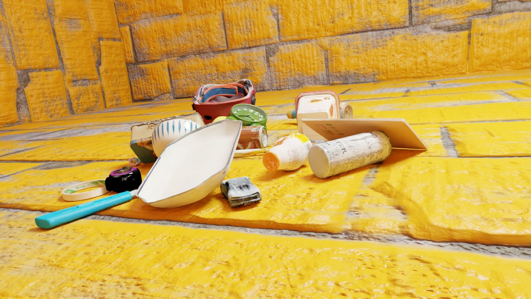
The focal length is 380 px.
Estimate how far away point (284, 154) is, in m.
0.66
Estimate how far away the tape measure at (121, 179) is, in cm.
70.1
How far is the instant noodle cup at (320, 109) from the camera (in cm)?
96.2
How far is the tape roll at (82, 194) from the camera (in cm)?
70.5
